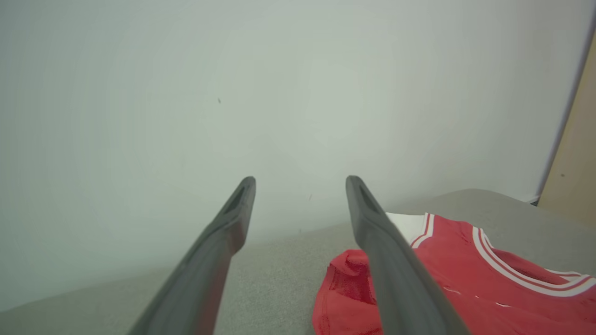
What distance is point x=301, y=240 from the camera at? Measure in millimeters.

Roughly 415 mm.

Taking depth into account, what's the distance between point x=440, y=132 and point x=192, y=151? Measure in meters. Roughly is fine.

Straight line: 0.69 m.

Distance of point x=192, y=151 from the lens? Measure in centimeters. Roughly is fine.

About 45 cm.

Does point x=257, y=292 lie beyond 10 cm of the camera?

Yes.

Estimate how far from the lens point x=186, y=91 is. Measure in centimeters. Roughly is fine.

41 cm, roughly.

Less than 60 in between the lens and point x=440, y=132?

Yes.

